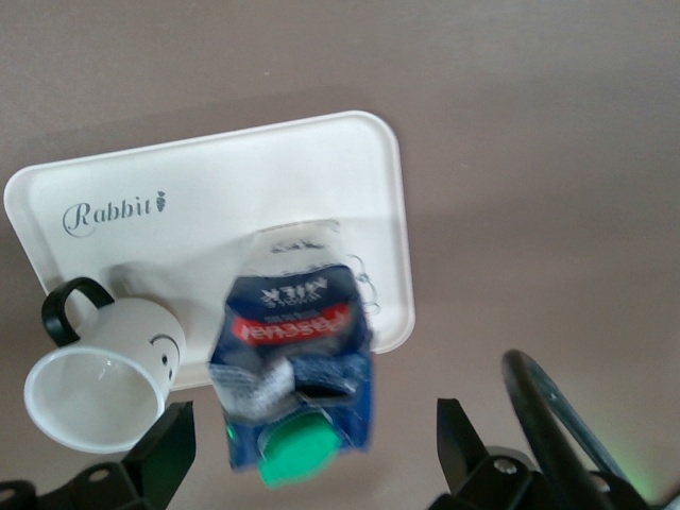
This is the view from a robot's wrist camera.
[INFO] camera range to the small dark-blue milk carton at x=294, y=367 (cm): 17
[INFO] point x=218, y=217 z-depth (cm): 34
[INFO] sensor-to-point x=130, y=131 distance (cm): 31
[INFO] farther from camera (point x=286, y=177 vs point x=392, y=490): point x=392, y=490
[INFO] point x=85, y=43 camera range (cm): 29
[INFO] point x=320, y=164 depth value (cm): 33
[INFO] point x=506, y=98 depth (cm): 33
